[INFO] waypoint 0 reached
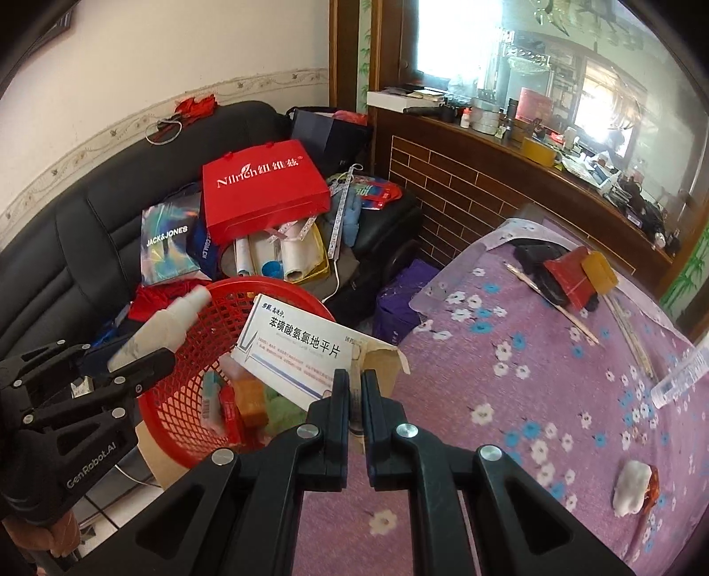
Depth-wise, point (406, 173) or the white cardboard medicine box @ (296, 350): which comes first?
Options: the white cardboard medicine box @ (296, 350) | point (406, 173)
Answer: the white cardboard medicine box @ (296, 350)
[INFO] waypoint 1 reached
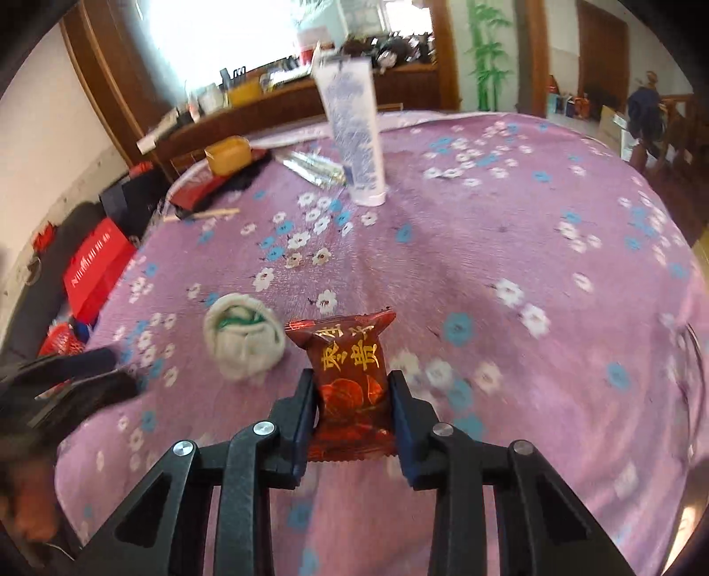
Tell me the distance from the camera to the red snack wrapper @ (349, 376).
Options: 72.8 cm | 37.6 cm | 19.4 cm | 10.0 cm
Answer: 10.0 cm
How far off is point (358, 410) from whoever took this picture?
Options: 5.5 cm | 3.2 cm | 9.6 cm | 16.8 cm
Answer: 9.6 cm
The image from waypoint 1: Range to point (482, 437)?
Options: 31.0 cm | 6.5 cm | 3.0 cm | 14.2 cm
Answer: 14.2 cm
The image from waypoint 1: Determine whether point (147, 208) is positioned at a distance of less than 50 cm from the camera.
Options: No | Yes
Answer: No
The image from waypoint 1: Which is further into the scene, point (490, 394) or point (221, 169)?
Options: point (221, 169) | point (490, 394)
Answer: point (221, 169)
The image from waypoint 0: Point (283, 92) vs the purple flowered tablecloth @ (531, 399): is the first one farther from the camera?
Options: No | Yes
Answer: Yes
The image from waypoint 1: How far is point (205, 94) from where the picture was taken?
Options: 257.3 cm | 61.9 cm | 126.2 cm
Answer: 61.9 cm
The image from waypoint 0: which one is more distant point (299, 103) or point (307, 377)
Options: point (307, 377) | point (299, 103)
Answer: point (299, 103)
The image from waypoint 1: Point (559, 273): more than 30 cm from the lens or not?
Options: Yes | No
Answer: No
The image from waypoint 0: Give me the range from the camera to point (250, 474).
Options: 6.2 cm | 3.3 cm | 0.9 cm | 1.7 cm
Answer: 6.2 cm
